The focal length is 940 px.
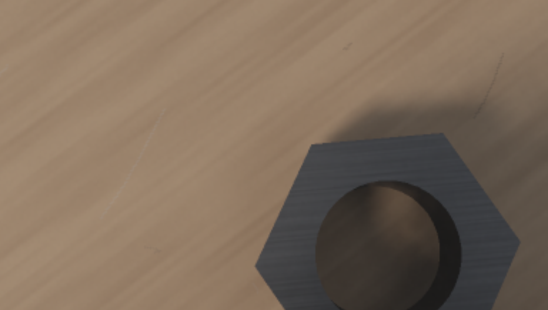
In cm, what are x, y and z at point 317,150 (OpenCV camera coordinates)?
(0.7, -0.1, 15.6)

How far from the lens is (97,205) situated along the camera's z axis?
0.577ft

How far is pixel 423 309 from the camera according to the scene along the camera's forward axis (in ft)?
0.538

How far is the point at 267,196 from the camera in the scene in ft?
0.578

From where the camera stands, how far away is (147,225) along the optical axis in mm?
176

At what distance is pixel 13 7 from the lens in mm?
179

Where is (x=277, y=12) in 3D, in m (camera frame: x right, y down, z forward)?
(0.001, -0.027, 0.179)

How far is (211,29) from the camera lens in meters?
0.179

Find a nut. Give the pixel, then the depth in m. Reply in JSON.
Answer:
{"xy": [454, 219], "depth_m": 0.155}

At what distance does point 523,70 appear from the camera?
178 millimetres

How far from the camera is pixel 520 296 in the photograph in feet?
0.573
